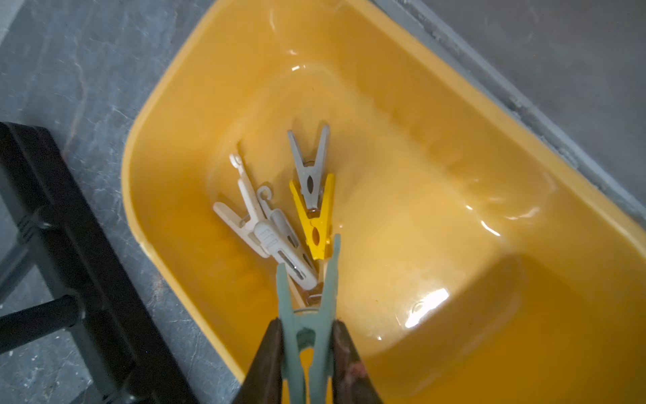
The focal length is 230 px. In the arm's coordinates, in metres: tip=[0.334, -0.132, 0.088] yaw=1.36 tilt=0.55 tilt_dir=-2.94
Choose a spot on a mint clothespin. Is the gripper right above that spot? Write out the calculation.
Mint clothespin: pixel (326, 320)
Spot straight below the gripper: (312, 331)
Gap right in the image ≈ 0.006 m
Gap up in the image ≈ 0.005 m
Image right, in the arm's axes = (cos(yaw), sin(yaw)) = (cos(1.36), sin(1.36)) = (0.209, 0.978)
Image up, in the arm's axes = (-sin(yaw), cos(yaw)) = (-0.978, 0.209)
Move = gap right × image right + gap up × image up = 0.006 × (0.209, 0.978) + 0.005 × (-0.978, 0.209) = (-0.004, 0.007) m
New position = tip + move = (0.334, -0.132) + (-0.004, 0.007) = (0.330, -0.125) m
Length of the move = √((-0.004)² + 0.007²) = 0.008 m
Lined up (within 0.02 m)? 0.008 < 0.02, so yes
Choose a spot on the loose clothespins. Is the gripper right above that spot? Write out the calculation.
Loose clothespins: pixel (312, 209)
Spot straight below the gripper: (312, 331)
Gap right in the image ≈ -0.016 m
Gap up in the image ≈ 0.049 m
Image right, in the arm's axes = (cos(yaw), sin(yaw)) = (cos(1.36), sin(1.36)) = (0.209, 0.978)
Image up, in the arm's axes = (-sin(yaw), cos(yaw)) = (-0.978, 0.209)
Move = gap right × image right + gap up × image up = -0.016 × (0.209, 0.978) + 0.049 × (-0.978, 0.209) = (-0.051, -0.005) m
New position = tip + move = (0.334, -0.132) + (-0.051, -0.005) = (0.283, -0.137) m
Length of the move = √((-0.051)² + (-0.005)²) = 0.051 m
Lined up (within 0.02 m)? 0.051 ≥ 0.02, so no
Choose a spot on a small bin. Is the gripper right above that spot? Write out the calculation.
Small bin: pixel (150, 146)
Spot straight below the gripper: (312, 331)
Gap right in the image ≈ -0.109 m
Gap up in the image ≈ 0.084 m
Image right, in the arm's axes = (cos(yaw), sin(yaw)) = (cos(1.36), sin(1.36)) = (0.209, 0.978)
Image up, in the arm's axes = (-sin(yaw), cos(yaw)) = (-0.978, 0.209)
Move = gap right × image right + gap up × image up = -0.109 × (0.209, 0.978) + 0.084 × (-0.978, 0.209) = (-0.105, -0.089) m
New position = tip + move = (0.334, -0.132) + (-0.105, -0.089) = (0.229, -0.221) m
Length of the move = √((-0.105)² + (-0.089)²) = 0.138 m
Lined up (within 0.02 m)? 0.138 ≥ 0.02, so no
